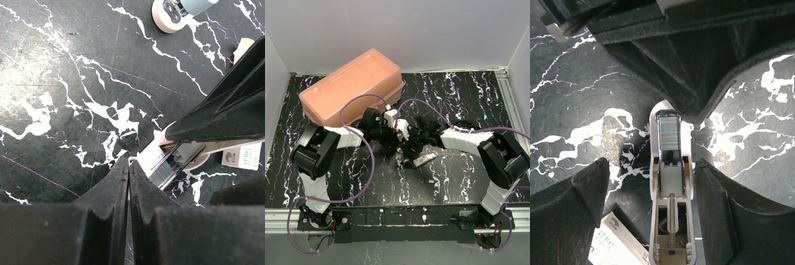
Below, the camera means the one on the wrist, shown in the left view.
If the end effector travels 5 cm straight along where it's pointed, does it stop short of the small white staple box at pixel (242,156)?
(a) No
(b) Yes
a
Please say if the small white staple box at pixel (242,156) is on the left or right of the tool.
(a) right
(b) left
a
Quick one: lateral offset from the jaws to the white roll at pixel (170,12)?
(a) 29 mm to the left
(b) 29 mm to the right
b
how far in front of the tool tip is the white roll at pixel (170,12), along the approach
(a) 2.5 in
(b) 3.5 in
b
